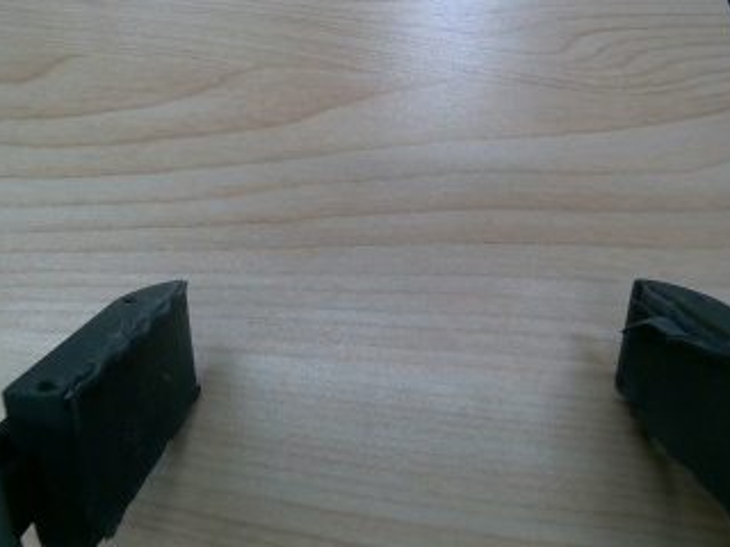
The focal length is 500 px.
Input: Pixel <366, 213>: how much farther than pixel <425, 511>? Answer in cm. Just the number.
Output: 3.0
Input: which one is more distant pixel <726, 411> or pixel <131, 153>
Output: pixel <131, 153>
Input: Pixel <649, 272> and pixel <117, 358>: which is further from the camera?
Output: pixel <649, 272>
